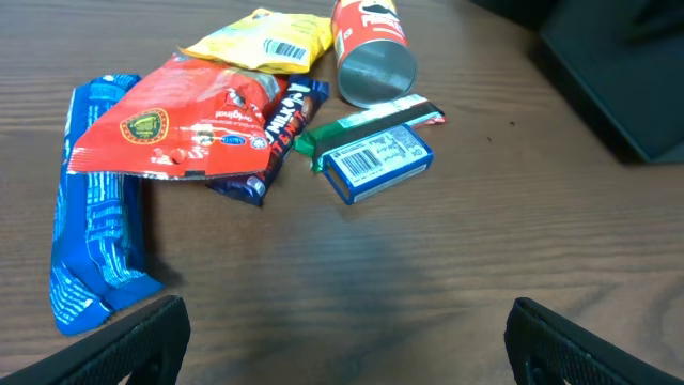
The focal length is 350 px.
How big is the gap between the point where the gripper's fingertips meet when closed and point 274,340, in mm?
117

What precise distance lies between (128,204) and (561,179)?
0.325m

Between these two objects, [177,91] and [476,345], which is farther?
[177,91]

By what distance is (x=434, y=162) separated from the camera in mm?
289

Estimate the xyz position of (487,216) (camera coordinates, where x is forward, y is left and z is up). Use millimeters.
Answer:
(260, -108, -18)

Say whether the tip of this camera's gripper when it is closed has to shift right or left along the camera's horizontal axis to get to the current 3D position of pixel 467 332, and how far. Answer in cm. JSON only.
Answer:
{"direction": "right", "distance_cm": 7.5}

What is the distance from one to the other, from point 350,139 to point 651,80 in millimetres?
242

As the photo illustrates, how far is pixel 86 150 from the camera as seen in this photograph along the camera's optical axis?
0.200 meters

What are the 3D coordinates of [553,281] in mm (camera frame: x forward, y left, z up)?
(232, -141, -60)

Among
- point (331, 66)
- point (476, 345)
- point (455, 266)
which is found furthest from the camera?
point (331, 66)

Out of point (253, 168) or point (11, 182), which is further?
point (11, 182)

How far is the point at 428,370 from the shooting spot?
0.192 metres

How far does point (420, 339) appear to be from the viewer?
20.2 cm

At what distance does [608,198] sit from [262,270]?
0.280 m

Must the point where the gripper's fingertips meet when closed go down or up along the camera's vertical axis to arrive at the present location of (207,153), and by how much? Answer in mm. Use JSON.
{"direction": "up", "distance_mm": 58}

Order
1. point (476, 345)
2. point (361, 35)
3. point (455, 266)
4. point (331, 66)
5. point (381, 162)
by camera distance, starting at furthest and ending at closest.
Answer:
1. point (331, 66)
2. point (361, 35)
3. point (381, 162)
4. point (455, 266)
5. point (476, 345)

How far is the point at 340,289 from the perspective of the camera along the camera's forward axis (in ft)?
0.708

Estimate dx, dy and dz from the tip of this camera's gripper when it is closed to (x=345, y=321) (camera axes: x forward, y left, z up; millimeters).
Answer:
(109, -2, -42)

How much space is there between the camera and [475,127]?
0.321 m

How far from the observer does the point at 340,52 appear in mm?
290

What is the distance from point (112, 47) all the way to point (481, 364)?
0.422m

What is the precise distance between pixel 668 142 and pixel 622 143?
0.203 ft

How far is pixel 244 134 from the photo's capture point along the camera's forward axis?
0.223 meters

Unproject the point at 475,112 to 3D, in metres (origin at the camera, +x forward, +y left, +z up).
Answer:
(0.334, -0.126, 0.077)

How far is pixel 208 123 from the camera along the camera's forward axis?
0.221 metres

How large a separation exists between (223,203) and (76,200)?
0.276 ft

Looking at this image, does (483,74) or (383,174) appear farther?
(483,74)
